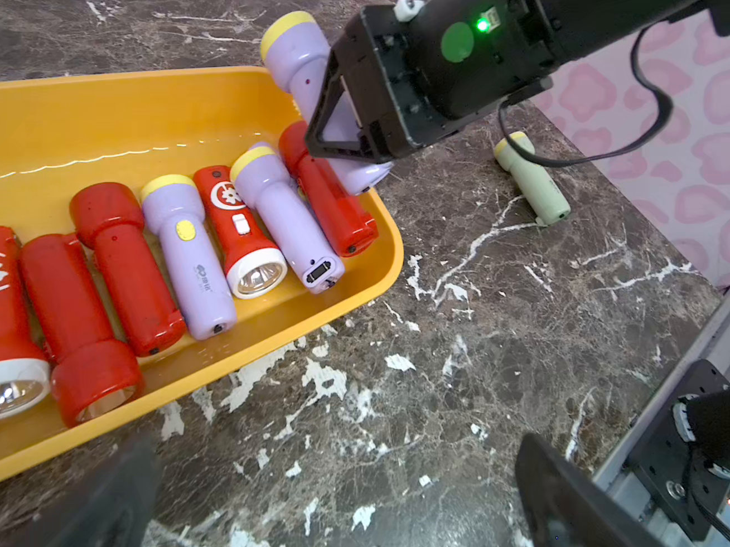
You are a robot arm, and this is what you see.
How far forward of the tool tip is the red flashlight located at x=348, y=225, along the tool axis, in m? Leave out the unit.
0.195

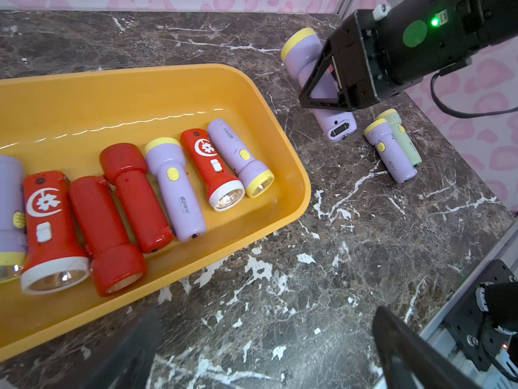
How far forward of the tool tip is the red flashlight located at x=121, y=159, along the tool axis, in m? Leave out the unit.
0.173

